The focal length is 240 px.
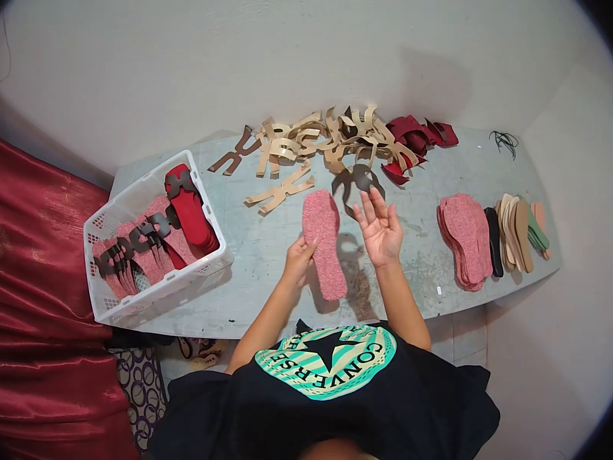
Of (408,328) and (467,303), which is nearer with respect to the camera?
(408,328)

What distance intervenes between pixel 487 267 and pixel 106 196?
1455 millimetres

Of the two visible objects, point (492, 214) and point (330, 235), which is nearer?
point (330, 235)

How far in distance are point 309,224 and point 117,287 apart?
60.4 cm

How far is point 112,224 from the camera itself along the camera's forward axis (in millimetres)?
597

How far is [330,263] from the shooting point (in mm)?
508

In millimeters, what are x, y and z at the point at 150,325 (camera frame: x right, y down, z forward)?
(-476, 298, 564)

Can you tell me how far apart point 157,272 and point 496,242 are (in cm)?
104.9

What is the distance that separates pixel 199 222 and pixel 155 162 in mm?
465

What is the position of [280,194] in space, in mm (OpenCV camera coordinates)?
(-76, -104, 691)

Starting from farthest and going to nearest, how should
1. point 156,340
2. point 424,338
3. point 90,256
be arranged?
1. point 156,340
2. point 90,256
3. point 424,338

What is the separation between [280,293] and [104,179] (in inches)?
37.09

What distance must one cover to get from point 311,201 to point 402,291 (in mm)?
269

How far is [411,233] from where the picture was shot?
65.0 cm

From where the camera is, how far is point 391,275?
383mm

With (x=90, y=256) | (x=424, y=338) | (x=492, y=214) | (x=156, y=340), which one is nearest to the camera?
(x=424, y=338)

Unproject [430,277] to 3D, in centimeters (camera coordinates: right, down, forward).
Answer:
(35.7, 13.5, 60.3)

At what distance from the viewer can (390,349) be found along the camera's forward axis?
0.26m

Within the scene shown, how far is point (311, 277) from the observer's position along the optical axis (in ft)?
2.03

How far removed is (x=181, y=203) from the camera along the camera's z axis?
0.55 meters

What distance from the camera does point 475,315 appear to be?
1187 millimetres

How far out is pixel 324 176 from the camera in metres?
0.71

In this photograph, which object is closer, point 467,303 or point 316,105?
point 467,303
